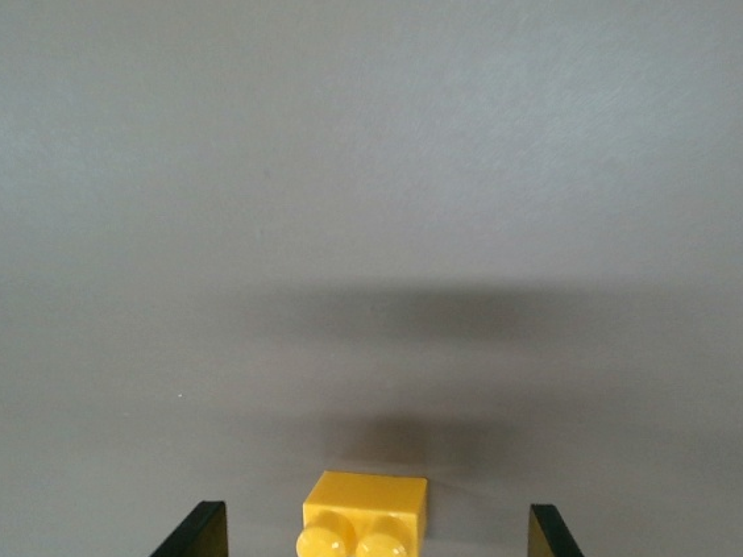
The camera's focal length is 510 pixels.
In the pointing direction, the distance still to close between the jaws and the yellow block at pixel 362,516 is 9.8 centimeters.
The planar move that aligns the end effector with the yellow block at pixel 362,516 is 1.6 centimeters to the left and 4.8 centimeters down.
